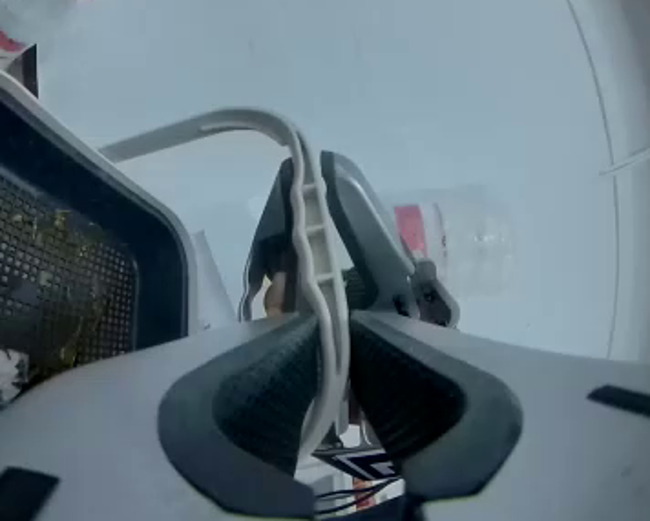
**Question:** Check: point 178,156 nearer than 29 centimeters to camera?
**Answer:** No.

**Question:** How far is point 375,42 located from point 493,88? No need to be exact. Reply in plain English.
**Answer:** The distance separating point 375,42 and point 493,88 is roughly 36 centimeters.

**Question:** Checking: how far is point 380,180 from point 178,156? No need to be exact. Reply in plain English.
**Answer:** Point 380,180 and point 178,156 are 53 centimeters apart.

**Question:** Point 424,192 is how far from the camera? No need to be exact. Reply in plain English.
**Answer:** Seen from the camera, point 424,192 lies at a depth of 63 centimeters.

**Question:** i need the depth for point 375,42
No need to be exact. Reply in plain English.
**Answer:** Looking through the camera, point 375,42 is about 55 centimeters away.

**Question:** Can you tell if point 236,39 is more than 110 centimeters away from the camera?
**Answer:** No.

